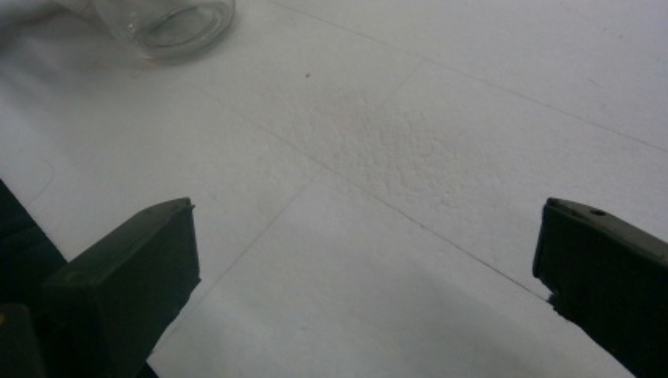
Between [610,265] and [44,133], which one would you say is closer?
[610,265]

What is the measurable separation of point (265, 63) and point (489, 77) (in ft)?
0.432

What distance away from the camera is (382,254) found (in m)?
0.143

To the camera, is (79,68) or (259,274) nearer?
(259,274)

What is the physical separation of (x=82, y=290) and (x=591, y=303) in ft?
0.324

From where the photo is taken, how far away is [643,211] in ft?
0.466

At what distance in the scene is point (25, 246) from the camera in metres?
0.165

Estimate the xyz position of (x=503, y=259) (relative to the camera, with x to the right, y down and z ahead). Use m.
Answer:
(0.069, 0.028, 0.137)

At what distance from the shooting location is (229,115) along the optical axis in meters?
0.193

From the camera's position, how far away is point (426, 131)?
0.173m

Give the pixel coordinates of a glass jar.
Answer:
[174,22]

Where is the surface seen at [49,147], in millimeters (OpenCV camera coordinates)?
(-164, -25, 197)

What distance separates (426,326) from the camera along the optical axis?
0.127 meters

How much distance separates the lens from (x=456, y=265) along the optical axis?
138 millimetres

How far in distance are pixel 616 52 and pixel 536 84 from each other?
5.3 centimetres

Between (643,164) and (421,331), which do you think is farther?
(643,164)

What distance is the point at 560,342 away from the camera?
0.395 ft

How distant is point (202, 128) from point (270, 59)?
6.3 centimetres
